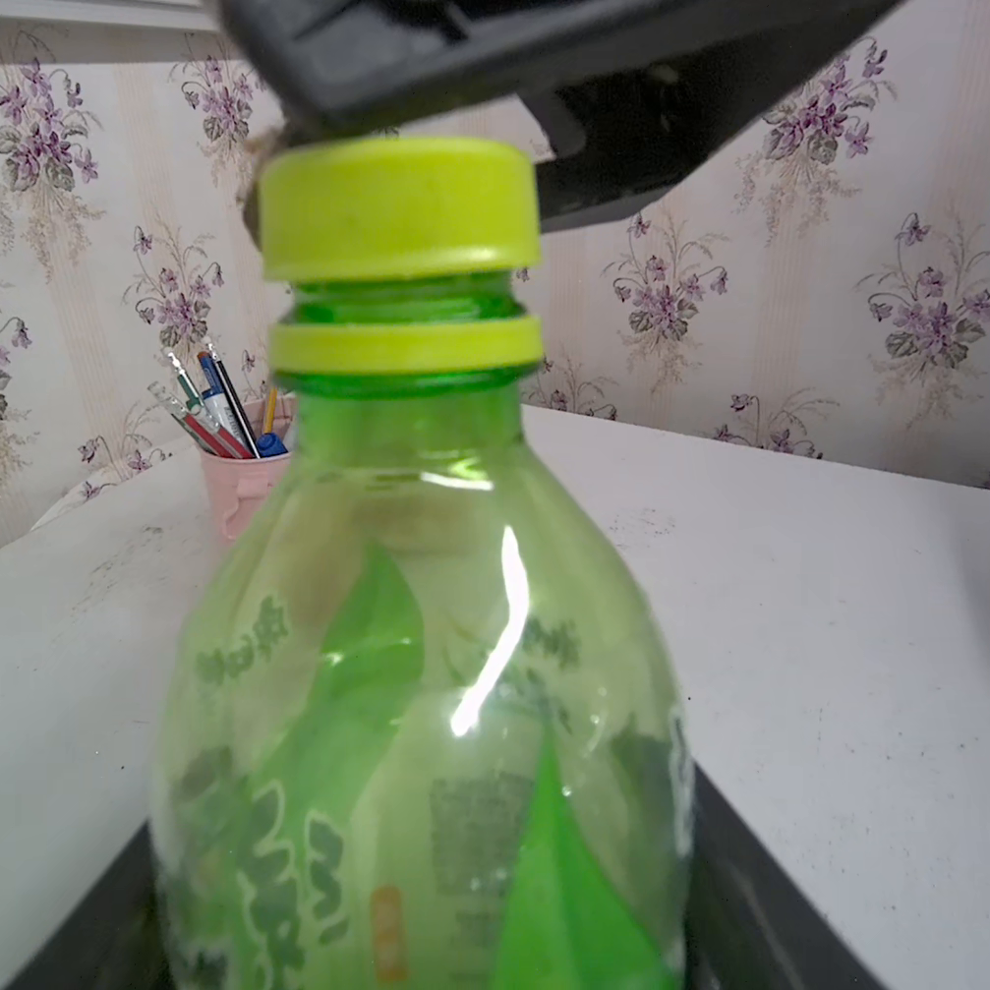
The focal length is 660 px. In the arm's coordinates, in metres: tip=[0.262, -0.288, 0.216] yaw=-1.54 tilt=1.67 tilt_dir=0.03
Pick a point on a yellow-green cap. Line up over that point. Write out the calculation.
Yellow-green cap: at (393, 185)
Going straight down, the gripper lands at: (445, 775)
Error right in the image ≈ -0.002 m
Error up in the image ≈ -0.001 m
Image right, in the arm's axes = (cos(yaw), sin(yaw)) = (cos(-1.54), sin(-1.54)) = (0.031, -1.000)
Image up, in the arm's axes = (-sin(yaw), cos(yaw)) = (1.000, 0.031)
Move = error right × image right + error up × image up = -0.002 × (0.031, -1.000) + (-0.001) × (1.000, 0.031) = (-0.001, 0.002) m
Goal = tip + move = (0.262, -0.288) + (-0.001, 0.002) = (0.261, -0.286) m
Length of the move = √((-0.001)² + 0.002²) = 0.002 m
Already lined up (within 0.02 m)? 0.002 < 0.02, so yes
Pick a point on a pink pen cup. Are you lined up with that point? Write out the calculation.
Pink pen cup: at (243, 480)
Going straight down, the gripper lands at: (445, 775)
Error right in the image ≈ -0.125 m
Error up in the image ≈ 0.285 m
Image right, in the arm's axes = (cos(yaw), sin(yaw)) = (cos(-1.54), sin(-1.54)) = (0.031, -1.000)
Image up, in the arm's axes = (-sin(yaw), cos(yaw)) = (1.000, 0.031)
Move = error right × image right + error up × image up = -0.125 × (0.031, -1.000) + 0.285 × (1.000, 0.031) = (0.281, 0.134) m
Goal = tip + move = (0.262, -0.288) + (0.281, 0.134) = (0.543, -0.154) m
Length of the move = √(0.281² + 0.134²) = 0.311 m
Lined up (within 0.02 m)? 0.311 ≥ 0.02, so no
